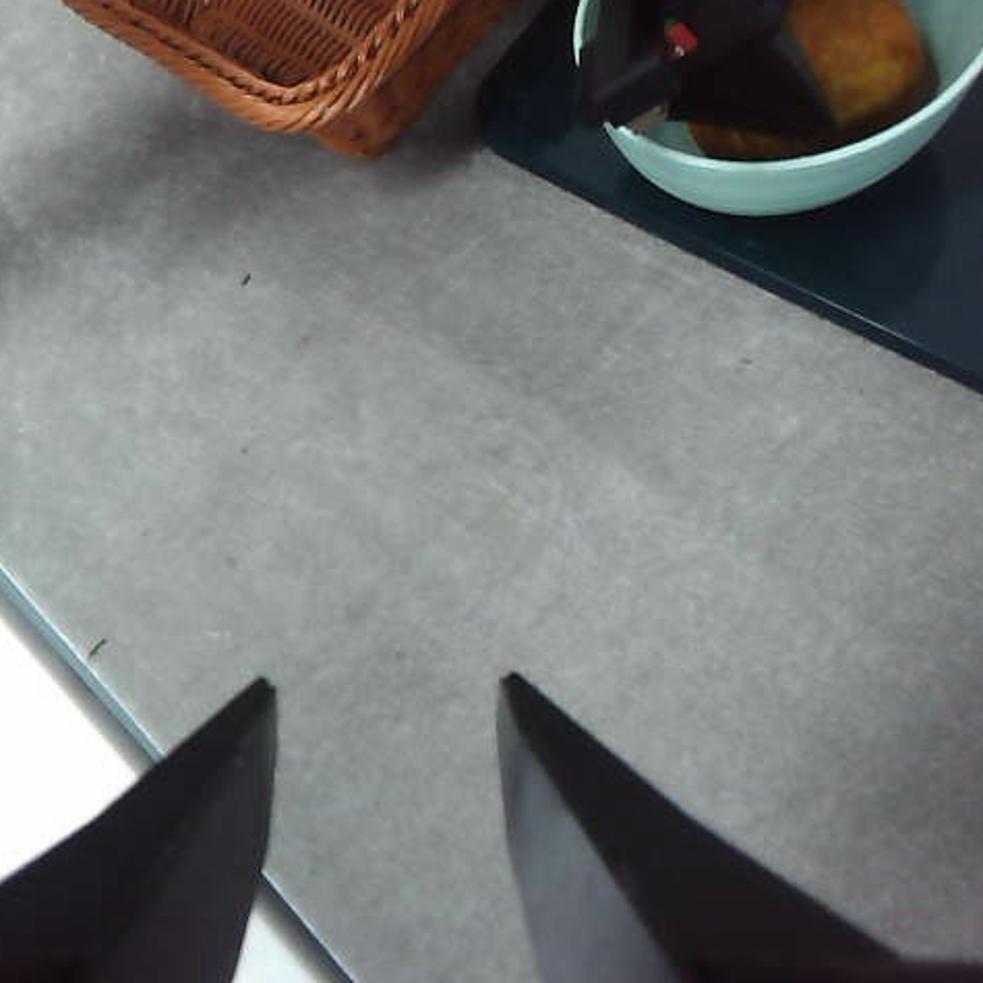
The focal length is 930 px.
Move the end effector until it points at the bowl seen at x=961, y=21 — how far in each direction, sideways and vertical in inches? Answer in a sentence. 6.6in to the right and 3.9in up should do it.
Exercise: find the lateral displacement from the fingertips to the black tray seen at x=915, y=263. I need it in inches. Tell me briefly. 6.5in to the right.
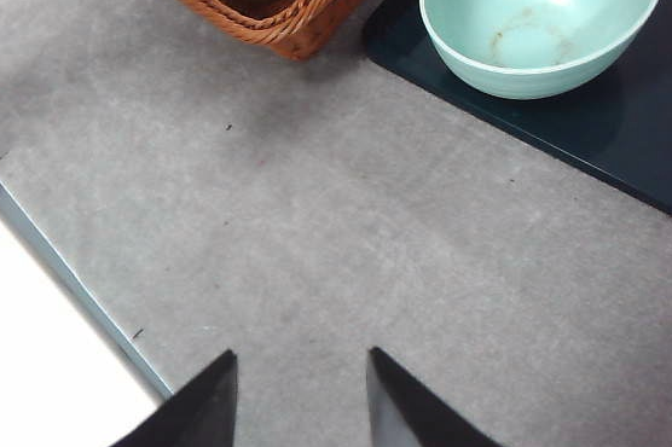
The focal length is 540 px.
Move the end effector until it points at the bowl seen at x=525, y=23 — how far in each direction, sideways and vertical in inches? Answer in a sentence. 5.6in to the right and 2.9in up should do it.
Exercise: find the lateral displacement from the fingertips to the black tray seen at x=610, y=128. I need it in inches. Tell me briefly. 6.8in to the right.
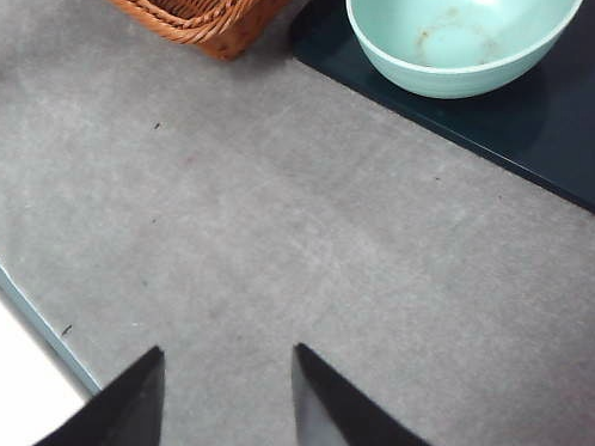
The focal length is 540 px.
Move the end effector until it points at the black tray seen at x=535, y=127 — how far in each direction, sideways and vertical in inches? Answer in a sentence. 6.8in to the right and 0.7in up should do it.
Exercise: find the lateral displacement from the fingertips to the teal-green bowl seen at x=451, y=23. I need it in inches. Tell me briefly. 5.6in to the right.
